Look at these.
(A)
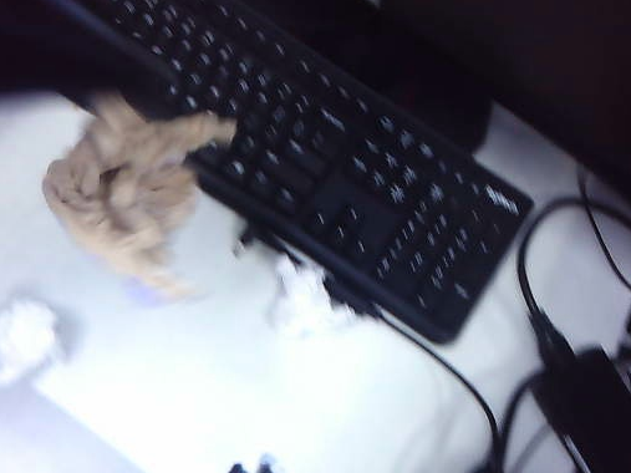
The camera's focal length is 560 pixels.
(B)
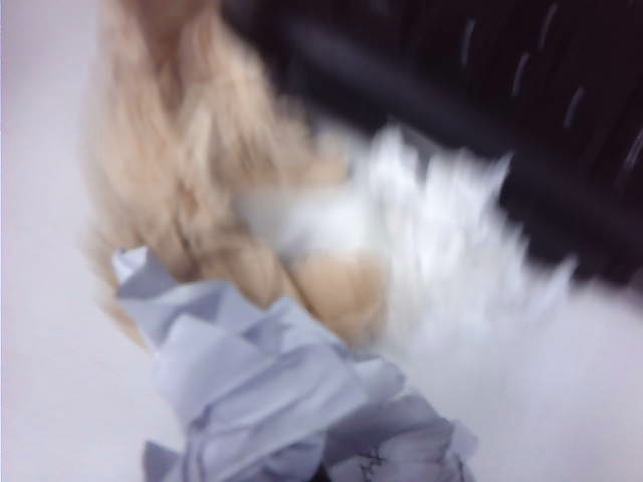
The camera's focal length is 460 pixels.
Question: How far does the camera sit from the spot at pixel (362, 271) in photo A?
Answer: 17.2 in

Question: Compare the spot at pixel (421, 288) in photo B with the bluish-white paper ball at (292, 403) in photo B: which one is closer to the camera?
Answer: The bluish-white paper ball at (292, 403) in photo B

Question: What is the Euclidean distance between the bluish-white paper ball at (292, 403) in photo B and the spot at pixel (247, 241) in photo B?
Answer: 2.2 in

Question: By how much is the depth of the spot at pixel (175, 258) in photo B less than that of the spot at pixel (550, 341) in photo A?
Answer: 12.3 in

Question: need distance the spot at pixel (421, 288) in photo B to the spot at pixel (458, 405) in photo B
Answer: 1.5 in

